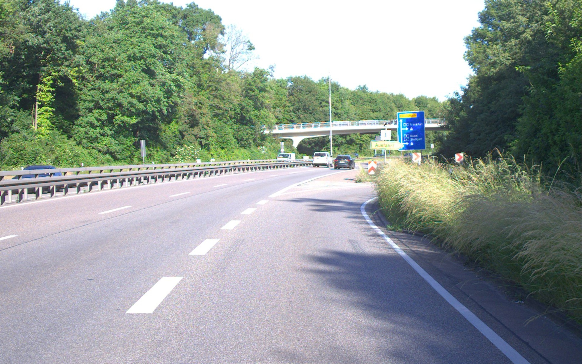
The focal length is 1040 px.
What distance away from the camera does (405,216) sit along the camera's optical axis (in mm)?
22925

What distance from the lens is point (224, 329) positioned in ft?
30.0

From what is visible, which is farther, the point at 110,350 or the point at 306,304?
the point at 306,304

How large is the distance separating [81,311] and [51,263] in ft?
14.9

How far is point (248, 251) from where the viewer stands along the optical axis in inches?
656

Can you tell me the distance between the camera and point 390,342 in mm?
8631

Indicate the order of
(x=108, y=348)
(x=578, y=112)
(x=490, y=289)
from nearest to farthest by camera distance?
(x=108, y=348) < (x=490, y=289) < (x=578, y=112)

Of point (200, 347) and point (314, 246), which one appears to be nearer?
point (200, 347)

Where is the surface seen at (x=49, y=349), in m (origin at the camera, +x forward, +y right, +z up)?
(8.13, -1.88, -1.33)

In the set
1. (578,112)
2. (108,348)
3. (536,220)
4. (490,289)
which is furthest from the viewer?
(578,112)

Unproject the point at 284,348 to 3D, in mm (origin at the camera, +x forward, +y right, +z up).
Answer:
(8306, -35, -1352)

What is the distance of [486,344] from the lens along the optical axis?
854 centimetres

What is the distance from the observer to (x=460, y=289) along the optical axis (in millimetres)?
12138

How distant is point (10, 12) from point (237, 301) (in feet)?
236

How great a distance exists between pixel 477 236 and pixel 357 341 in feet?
12.2

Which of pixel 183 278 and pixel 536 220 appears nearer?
pixel 536 220

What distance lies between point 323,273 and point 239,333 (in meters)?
4.69

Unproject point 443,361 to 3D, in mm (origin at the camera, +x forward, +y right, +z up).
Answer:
(7892, 1169, -1380)

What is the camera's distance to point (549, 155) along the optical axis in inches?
1121

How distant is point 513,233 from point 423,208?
760 cm

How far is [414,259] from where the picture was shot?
1564 centimetres

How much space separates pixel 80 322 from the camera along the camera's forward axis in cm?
957

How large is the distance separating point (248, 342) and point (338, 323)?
1393 millimetres
